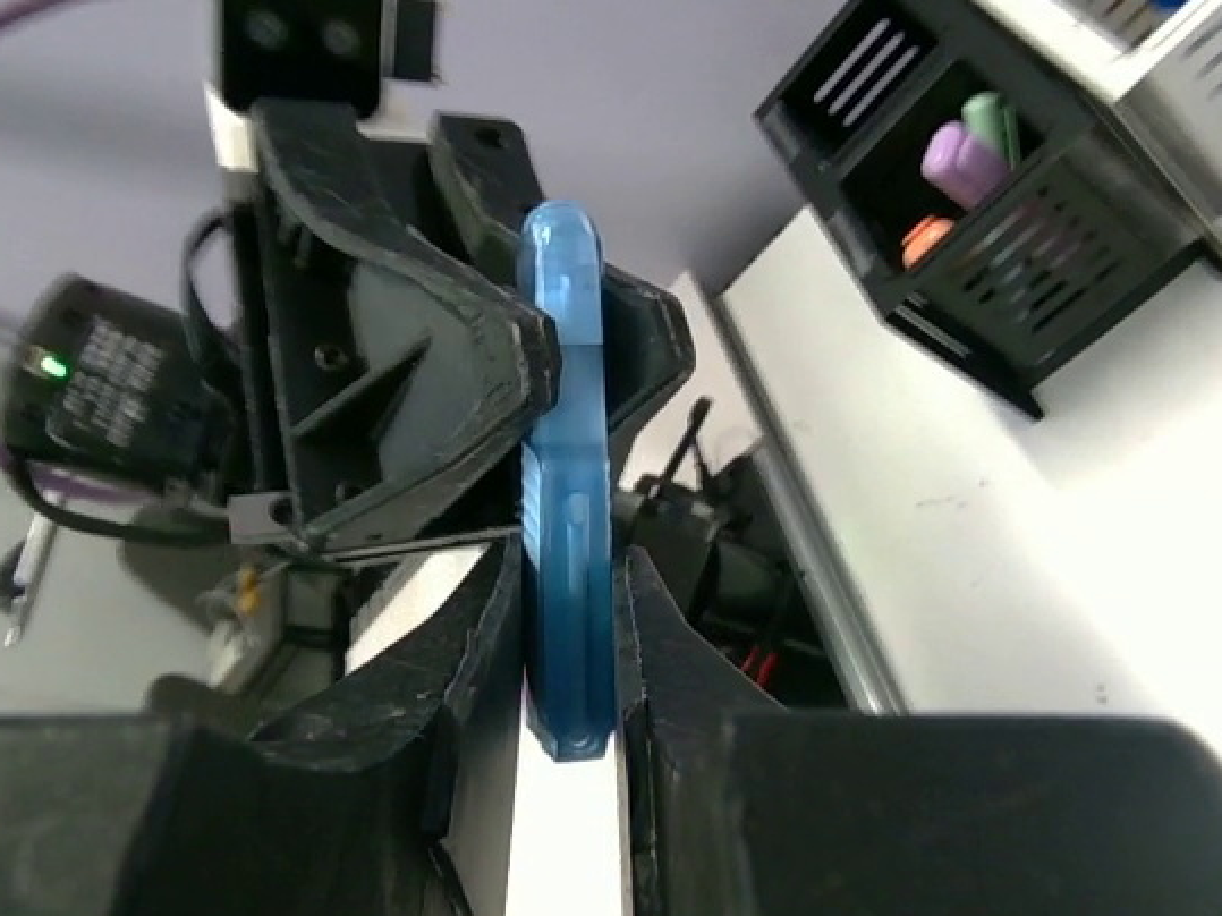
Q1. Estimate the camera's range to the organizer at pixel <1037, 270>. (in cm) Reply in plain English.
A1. The organizer at pixel <1037, 270> appears at a camera distance of 38.3 centimeters.

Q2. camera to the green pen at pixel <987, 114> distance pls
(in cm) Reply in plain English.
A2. The z-distance from the camera to the green pen at pixel <987, 114> is 37.9 centimeters.

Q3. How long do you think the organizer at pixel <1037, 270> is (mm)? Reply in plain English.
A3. Taking its longest dimension, the organizer at pixel <1037, 270> measures about 209 millimeters.

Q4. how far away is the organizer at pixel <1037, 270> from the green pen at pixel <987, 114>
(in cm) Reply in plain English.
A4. The Euclidean distance from the green pen at pixel <987, 114> to the organizer at pixel <1037, 270> measures 7.0 centimeters.

